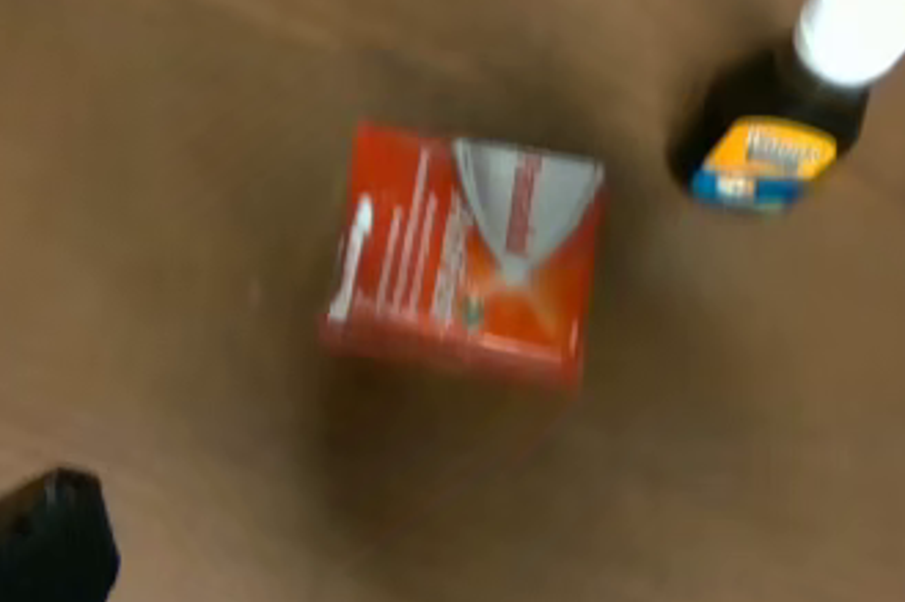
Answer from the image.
Question: Estimate the gripper-frame move that brings the fingertips to the white cap.
Answer: Right 0.095 m, up 0.005 m, forward 0.171 m.

Question: Sideways move to line up with the box at x=471, y=215, please.
Answer: Left 0.013 m.

Question: what's the forward distance to the box at x=471, y=215 from the fingertips along the gripper's axis
Answer: 0.182 m.

